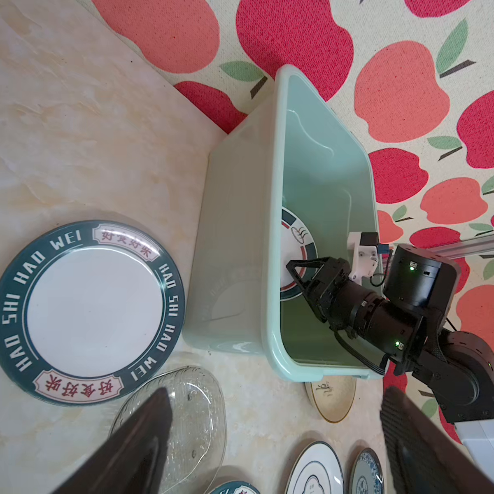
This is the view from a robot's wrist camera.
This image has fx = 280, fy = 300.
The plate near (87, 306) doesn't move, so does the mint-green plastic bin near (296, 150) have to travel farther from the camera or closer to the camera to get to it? Closer.
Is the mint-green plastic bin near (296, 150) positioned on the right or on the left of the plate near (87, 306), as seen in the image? Right.
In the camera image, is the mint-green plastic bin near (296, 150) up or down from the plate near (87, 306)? Up.
